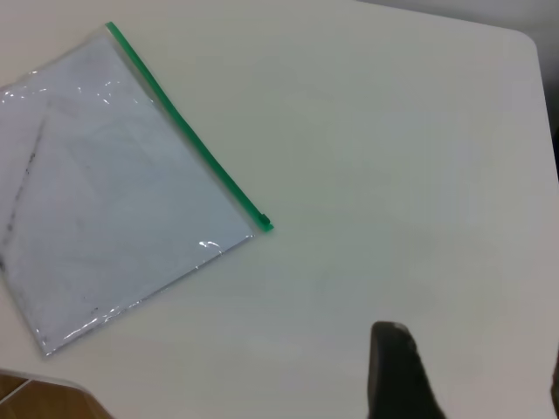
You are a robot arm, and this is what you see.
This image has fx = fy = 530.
- the point at (x=341, y=17) depth from viewpoint: 73.3 cm
- the point at (x=278, y=72) depth from viewpoint: 66.5 cm
- the point at (x=325, y=205) depth from viewpoint: 56.4 cm
- the point at (x=192, y=196) depth from viewpoint: 55.5 cm
- the point at (x=494, y=215) depth from viewpoint: 57.6 cm
- the point at (x=441, y=323) depth from viewpoint: 50.2 cm
- camera depth of the point at (x=498, y=159): 61.9 cm
